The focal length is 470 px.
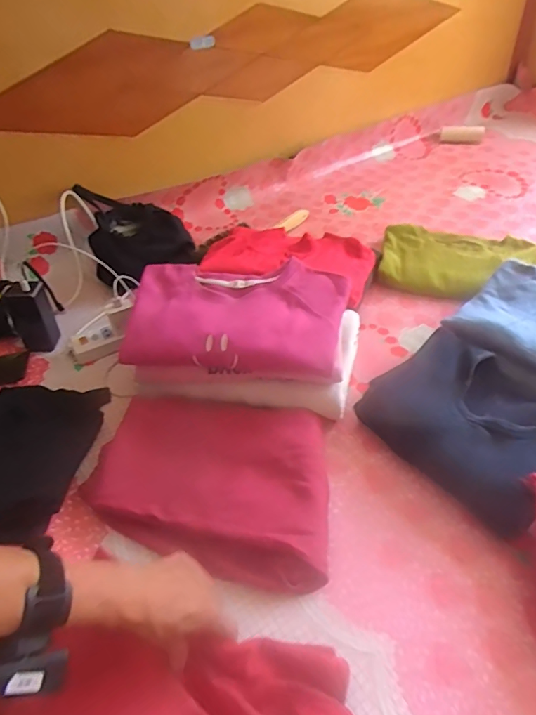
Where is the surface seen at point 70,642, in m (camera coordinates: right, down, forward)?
(-0.193, 0.278, 0.467)

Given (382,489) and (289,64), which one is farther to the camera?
(289,64)

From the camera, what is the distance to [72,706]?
17.36 inches

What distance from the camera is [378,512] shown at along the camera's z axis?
0.644 m

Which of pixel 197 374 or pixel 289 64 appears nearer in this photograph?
pixel 197 374

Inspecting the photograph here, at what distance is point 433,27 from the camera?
135.7 cm

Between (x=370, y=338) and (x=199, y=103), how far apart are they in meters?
0.693

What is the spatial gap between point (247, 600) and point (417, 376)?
1.309ft

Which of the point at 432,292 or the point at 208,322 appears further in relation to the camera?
the point at 432,292

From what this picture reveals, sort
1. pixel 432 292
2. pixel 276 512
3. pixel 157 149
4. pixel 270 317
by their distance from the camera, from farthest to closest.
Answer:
pixel 157 149 > pixel 432 292 > pixel 270 317 > pixel 276 512

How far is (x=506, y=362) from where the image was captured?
0.710 meters

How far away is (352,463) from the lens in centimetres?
69.9

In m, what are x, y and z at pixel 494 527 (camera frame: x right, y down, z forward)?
(0.292, 0.220, 0.613)

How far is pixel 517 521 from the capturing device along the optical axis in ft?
1.970

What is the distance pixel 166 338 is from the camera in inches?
27.97

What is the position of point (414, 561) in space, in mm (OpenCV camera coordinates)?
(183, 254, 593)

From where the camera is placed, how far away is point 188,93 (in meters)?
1.060

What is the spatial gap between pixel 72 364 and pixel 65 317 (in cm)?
14.9

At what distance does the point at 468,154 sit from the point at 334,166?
1.399 ft

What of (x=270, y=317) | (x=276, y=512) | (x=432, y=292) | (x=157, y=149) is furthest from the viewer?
(x=157, y=149)

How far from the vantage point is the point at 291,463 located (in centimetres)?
66.3

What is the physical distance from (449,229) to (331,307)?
600 millimetres

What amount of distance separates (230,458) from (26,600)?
1.116ft
